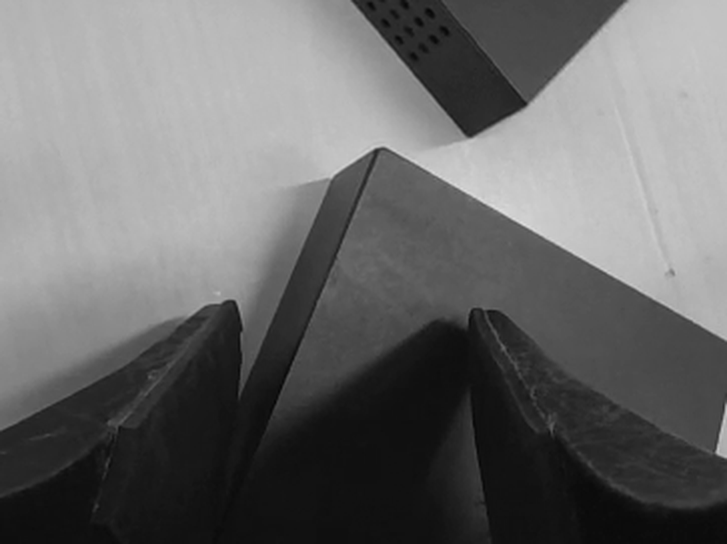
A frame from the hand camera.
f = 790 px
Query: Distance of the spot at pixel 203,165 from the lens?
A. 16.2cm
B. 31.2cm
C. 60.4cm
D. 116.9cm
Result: A
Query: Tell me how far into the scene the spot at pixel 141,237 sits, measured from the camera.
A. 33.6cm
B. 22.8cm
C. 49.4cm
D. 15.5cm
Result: D
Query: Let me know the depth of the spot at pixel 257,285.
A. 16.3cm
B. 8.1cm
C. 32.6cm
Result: A
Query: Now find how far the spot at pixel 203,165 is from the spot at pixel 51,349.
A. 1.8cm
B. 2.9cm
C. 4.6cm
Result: C
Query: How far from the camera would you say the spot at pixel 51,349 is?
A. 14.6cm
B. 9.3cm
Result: A
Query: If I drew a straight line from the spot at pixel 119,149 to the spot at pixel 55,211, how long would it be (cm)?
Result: 1.7cm.
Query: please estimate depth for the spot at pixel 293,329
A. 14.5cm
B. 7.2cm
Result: A
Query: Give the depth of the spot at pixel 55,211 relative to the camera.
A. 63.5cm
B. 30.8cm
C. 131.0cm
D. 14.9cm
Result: D
